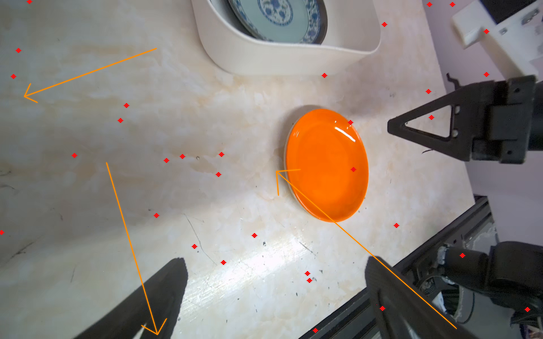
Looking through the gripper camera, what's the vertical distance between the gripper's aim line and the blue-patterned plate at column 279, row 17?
up 14.3 cm

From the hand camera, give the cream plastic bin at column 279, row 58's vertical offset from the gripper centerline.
up 9.0 cm

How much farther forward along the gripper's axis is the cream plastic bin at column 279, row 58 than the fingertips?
about 18.1 cm

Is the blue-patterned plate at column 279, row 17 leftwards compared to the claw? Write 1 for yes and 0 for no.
0

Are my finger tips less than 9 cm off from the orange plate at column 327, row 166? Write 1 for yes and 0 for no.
0

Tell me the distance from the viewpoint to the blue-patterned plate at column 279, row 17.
about 28.7 cm

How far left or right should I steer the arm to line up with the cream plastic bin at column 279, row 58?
right 0.9 cm

